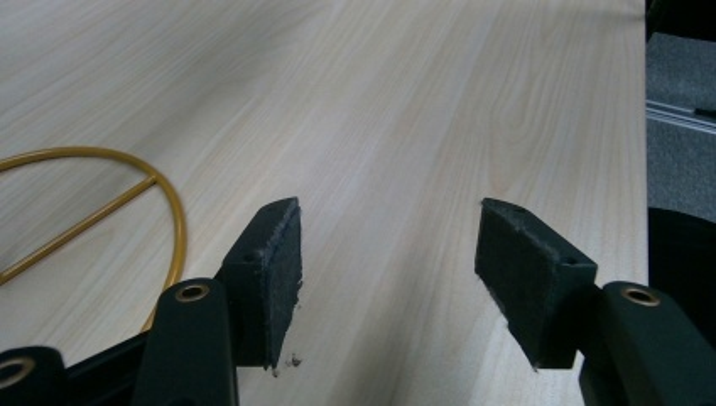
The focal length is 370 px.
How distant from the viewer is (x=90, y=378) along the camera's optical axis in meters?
0.060

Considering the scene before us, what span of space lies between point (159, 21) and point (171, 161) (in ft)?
0.525

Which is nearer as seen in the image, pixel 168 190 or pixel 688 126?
pixel 168 190

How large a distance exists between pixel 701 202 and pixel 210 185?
1296 millimetres

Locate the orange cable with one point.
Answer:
(179, 220)

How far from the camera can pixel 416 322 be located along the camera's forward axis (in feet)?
0.496

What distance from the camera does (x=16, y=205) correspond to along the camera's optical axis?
189 mm

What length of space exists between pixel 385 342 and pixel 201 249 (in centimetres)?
9.5

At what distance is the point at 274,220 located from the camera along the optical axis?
3.52 inches

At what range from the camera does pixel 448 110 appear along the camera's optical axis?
225mm

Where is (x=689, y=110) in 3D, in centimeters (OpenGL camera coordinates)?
(109.4, 30.5, -120.1)

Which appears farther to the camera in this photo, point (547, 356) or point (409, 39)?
point (409, 39)

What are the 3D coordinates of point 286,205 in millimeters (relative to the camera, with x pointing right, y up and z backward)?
(-19, -1, -98)

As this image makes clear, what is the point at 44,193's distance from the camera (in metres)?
0.193

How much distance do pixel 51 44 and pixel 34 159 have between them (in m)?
0.129

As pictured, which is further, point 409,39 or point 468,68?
point 409,39

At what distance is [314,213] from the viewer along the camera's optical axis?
0.183 metres

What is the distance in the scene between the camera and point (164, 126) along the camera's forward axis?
22.2 cm
